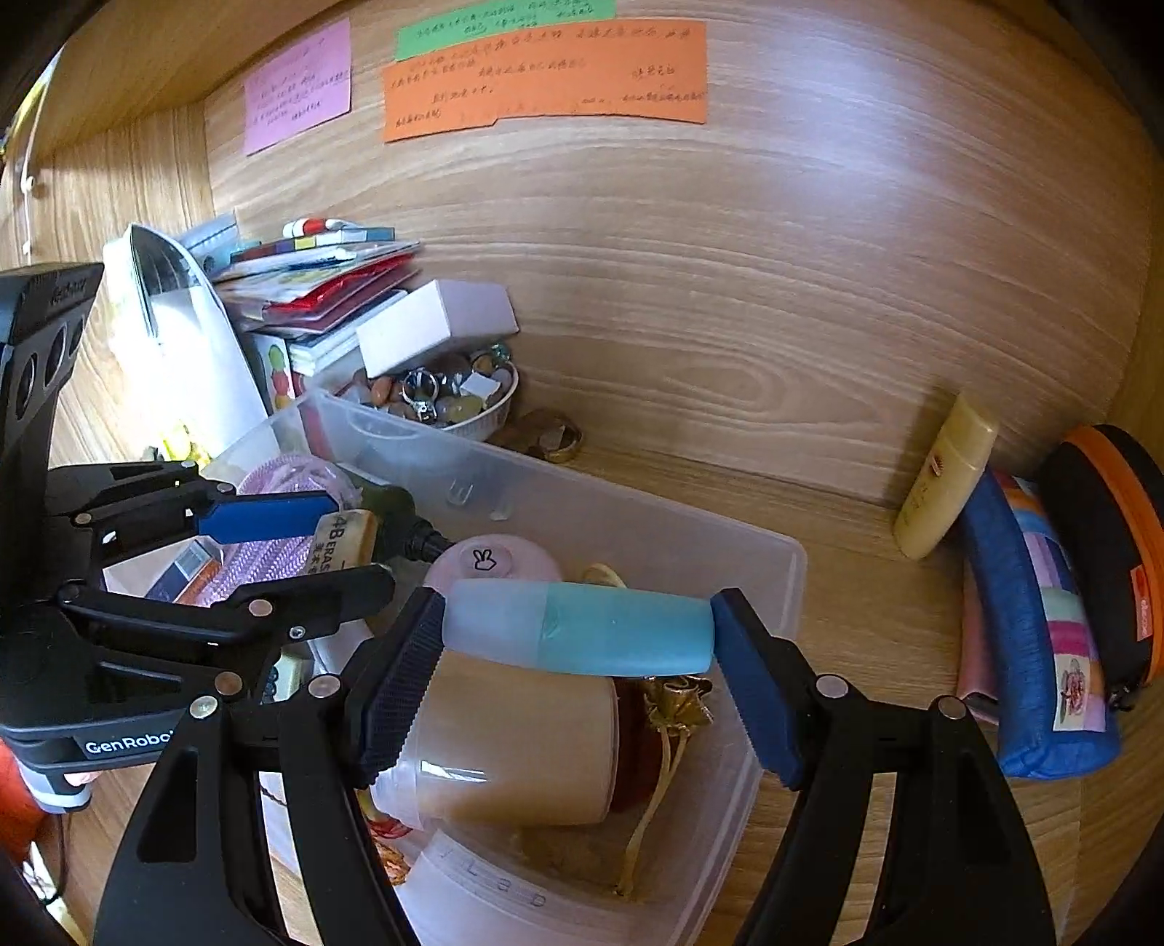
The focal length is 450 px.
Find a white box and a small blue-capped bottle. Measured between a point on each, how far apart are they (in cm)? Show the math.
White box: at (437, 324), depth ≈ 21.7 cm
Small blue-capped bottle: at (577, 627), depth ≈ 10.8 cm
Gap in the image plane ≈ 14.0 cm
Depth gap = 21.7 - 10.8 = 10.9 cm
Total distance = sqrt(gap in the image plane^2 + depth gap^2) = sqrt(14.0^2 + 10.9^2) = 17.7 cm
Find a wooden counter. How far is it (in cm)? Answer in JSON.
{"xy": [837, 597], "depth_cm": 20.6}
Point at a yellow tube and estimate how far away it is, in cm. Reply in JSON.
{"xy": [942, 477], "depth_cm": 18.8}
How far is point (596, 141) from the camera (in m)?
0.193
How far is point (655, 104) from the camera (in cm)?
16.9
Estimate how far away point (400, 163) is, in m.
0.230
